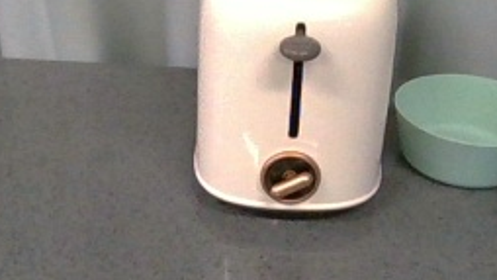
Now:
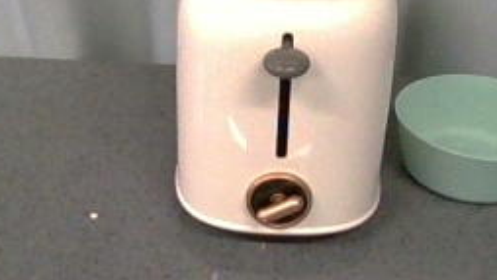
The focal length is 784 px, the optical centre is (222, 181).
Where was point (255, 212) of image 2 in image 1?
[268, 188]
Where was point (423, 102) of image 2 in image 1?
[420, 98]
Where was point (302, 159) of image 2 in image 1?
[312, 139]
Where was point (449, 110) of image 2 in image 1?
[444, 107]
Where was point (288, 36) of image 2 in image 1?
[301, 25]
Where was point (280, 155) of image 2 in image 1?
[292, 135]
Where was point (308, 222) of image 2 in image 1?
[316, 198]
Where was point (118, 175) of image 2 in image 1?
[139, 161]
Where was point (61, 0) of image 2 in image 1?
[84, 6]
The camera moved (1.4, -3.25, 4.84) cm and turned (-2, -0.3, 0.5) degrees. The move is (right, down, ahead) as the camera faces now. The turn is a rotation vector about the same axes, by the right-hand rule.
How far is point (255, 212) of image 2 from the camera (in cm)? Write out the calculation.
Match in image 1: (268, 188)
Lens distortion: small
With the camera's turn undone = (268, 188) rotated by (2, 0.3, -0.5) degrees = (272, 160)
Parallax in y = 160 − 212 = -52 px
Pixels from centre = 160 − 181 = -21 px
Depth = (focal length × move down − pixels from centre × move ahead) / parallax = (784 × (-3.25) − (-21) × 4.84) / (-52) = (-2548 − (-101.64)) / (-52) = -2446.36 / (-52) = 47.0 cm
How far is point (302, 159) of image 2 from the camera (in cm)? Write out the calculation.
Match in image 1: (312, 139)
Lens distortion: small
With the camera's turn undone = (312, 139) rotated by (2, 0.3, -0.5) degrees = (316, 111)
Parallax in y = 111 − 159 = -48 px
Pixels from centre = 111 − 181 = -70 px
Depth = (focal length × move down − pixels from centre × move ahead) / parallax = (784 × (-3.25) − (-70) × 4.84) / (-48) = (-2548 − (-338.8)) / (-48) = -2209.2 / (-48) = 46.0 cm
